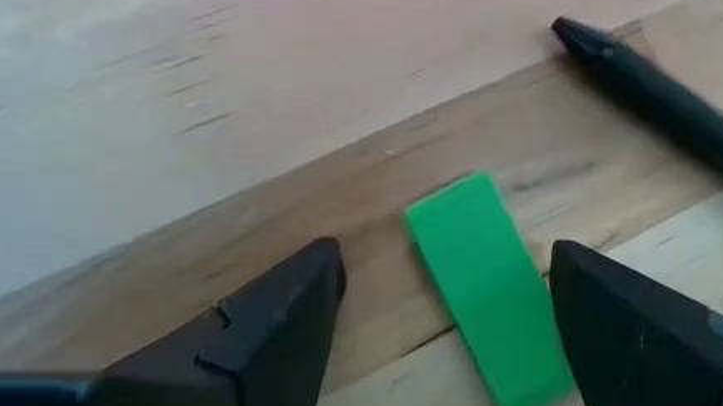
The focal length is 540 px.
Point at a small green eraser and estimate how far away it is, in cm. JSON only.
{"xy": [475, 258], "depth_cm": 10.4}
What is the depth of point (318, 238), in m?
0.103
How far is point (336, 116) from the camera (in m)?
0.106
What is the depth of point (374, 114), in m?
0.107
